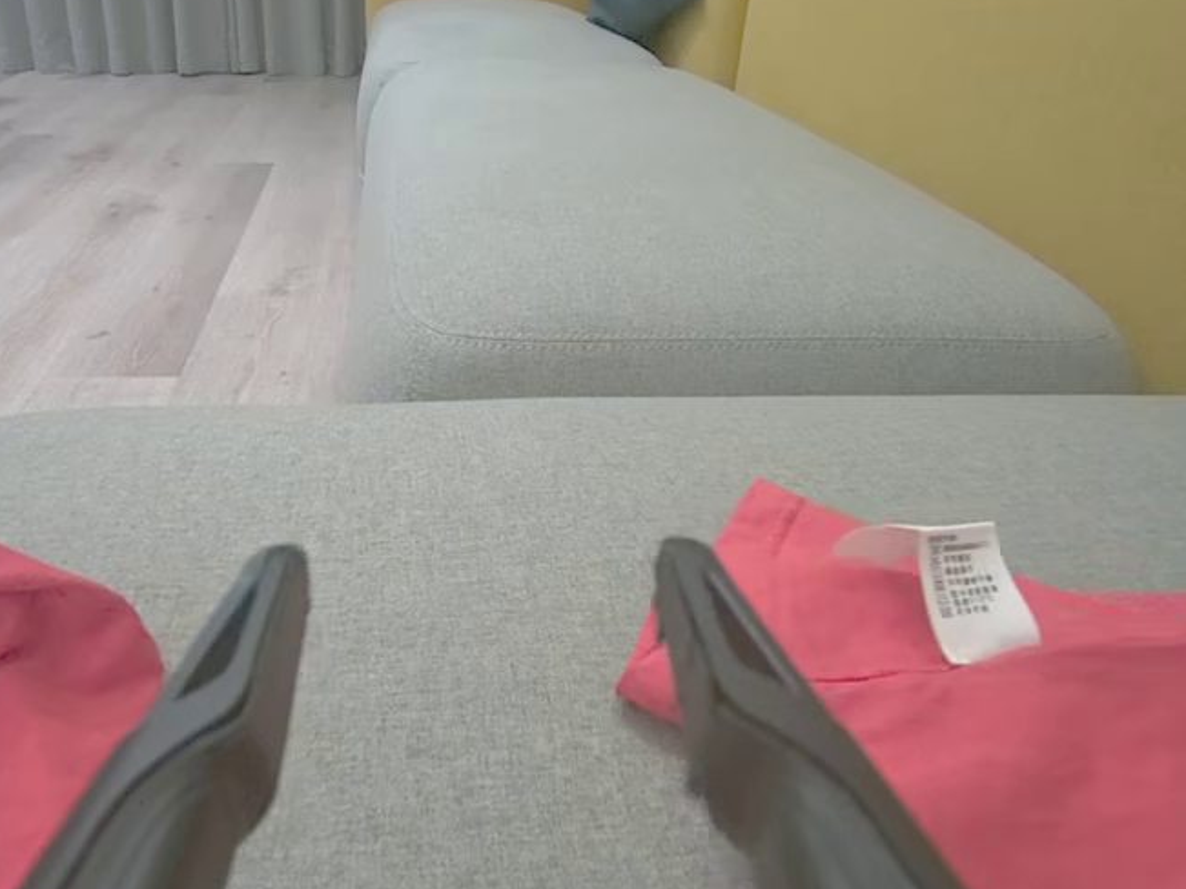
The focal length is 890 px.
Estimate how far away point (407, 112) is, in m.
1.116
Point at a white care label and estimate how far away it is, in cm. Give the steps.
Location: (981, 620)
Opposite edges: (926, 605), (996, 531)
Span in the image = √((996 - 926)² + (605 - 531)²) = 102 px
Actual span ≈ 2.7 cm
Depth = focal length · actual span / span in the image = 890 · 2.7 / 102 = 23.6 cm
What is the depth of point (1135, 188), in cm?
67.2
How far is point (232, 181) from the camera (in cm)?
208.6
